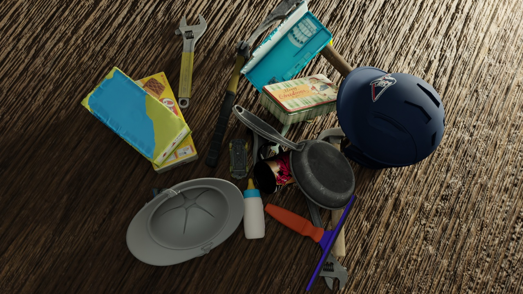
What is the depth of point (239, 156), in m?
0.933
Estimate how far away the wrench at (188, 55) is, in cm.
99.7
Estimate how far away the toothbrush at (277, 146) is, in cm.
93.9
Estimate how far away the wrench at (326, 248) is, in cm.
93.6
